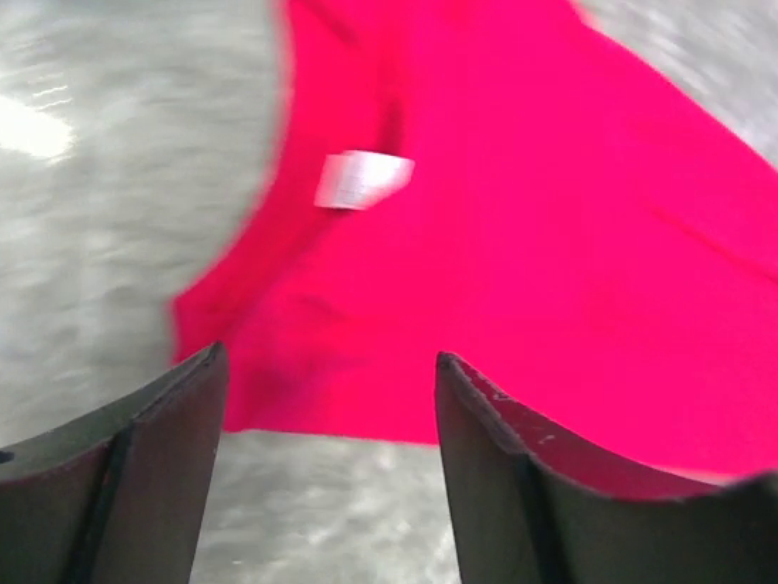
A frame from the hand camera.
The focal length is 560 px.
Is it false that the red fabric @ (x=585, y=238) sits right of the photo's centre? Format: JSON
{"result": "no"}
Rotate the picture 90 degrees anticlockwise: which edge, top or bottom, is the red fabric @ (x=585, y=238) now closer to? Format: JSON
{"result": "top"}
